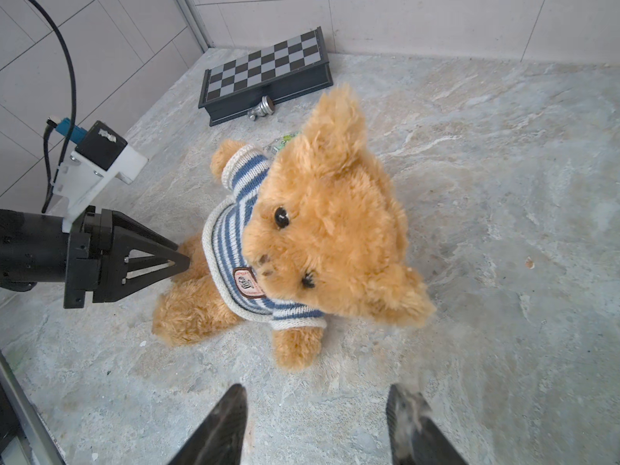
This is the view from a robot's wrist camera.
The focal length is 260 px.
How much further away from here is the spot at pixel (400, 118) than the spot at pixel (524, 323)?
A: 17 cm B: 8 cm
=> A
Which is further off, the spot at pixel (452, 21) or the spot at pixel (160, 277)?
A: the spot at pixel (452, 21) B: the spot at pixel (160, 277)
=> A
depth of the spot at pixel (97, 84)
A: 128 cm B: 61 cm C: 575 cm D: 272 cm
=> B
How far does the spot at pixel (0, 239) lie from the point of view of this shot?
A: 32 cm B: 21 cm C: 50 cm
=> B
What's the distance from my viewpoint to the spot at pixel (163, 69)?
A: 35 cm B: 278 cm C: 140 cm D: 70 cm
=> D
